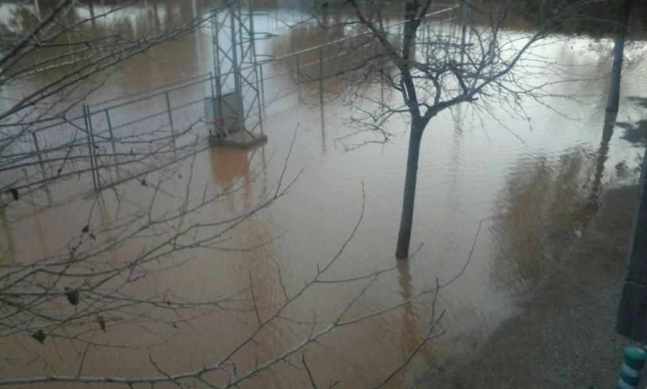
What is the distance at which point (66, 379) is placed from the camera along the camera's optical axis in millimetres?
3055

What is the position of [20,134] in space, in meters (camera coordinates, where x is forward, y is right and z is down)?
(3.97, -1.94, -0.38)

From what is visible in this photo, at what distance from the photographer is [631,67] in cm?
1995

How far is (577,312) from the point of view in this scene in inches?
292

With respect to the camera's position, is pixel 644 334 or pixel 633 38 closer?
pixel 644 334

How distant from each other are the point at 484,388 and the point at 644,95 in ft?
45.9

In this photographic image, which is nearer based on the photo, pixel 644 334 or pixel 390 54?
pixel 644 334

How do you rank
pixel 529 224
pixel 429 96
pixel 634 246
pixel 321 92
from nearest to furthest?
pixel 634 246
pixel 529 224
pixel 429 96
pixel 321 92

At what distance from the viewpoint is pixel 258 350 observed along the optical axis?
7.18m

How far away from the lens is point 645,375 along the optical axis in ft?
20.4

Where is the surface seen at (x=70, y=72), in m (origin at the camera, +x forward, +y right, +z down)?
(3.88, -1.58, -0.76)

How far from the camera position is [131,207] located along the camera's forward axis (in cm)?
1086

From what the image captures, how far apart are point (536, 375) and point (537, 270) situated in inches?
102

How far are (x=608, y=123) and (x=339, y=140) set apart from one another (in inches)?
262

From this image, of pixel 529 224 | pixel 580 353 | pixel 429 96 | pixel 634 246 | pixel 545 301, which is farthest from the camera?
pixel 429 96

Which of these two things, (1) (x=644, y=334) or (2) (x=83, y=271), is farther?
(2) (x=83, y=271)

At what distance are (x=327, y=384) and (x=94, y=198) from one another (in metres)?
6.47

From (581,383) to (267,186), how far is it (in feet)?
22.3

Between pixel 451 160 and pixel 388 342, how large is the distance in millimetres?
6288

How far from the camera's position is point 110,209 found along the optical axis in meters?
10.8

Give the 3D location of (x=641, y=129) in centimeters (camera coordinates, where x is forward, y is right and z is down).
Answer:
(1457, 747, -152)

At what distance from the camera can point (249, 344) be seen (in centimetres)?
734

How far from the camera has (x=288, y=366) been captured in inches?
269
